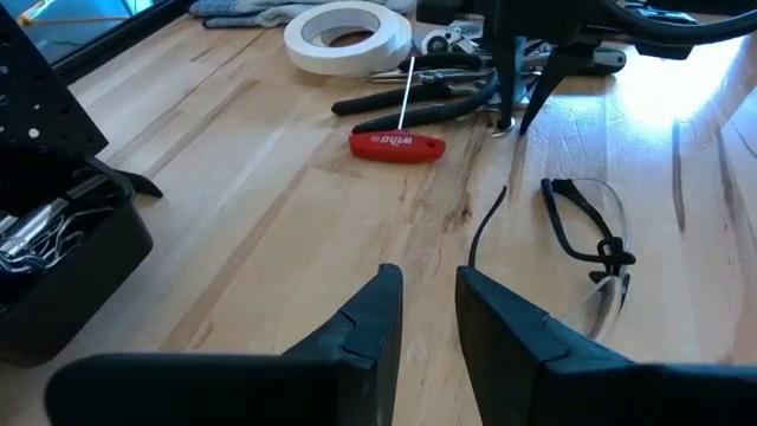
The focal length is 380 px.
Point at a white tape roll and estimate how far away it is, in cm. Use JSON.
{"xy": [340, 18], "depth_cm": 41.9}
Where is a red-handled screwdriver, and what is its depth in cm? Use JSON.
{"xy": [395, 146], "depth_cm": 29.8}
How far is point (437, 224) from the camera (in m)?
0.265
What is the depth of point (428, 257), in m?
0.248
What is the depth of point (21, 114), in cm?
24.7
